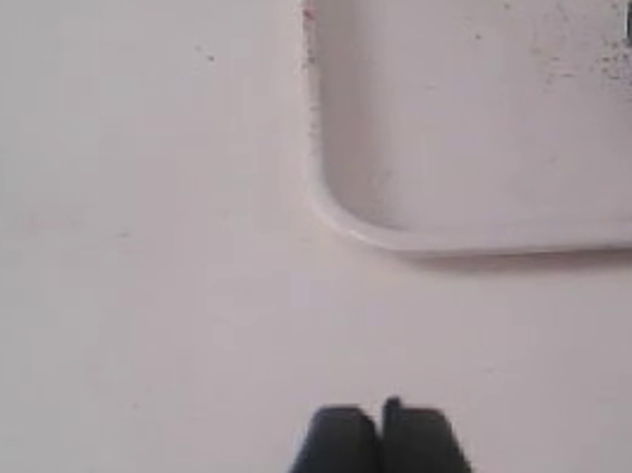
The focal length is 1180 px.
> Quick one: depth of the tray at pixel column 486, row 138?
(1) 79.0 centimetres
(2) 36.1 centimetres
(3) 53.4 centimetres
2
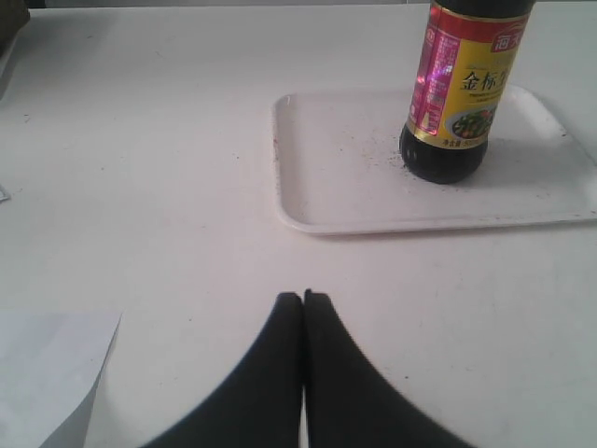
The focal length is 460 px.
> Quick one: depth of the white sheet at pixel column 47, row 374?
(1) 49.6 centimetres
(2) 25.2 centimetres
2
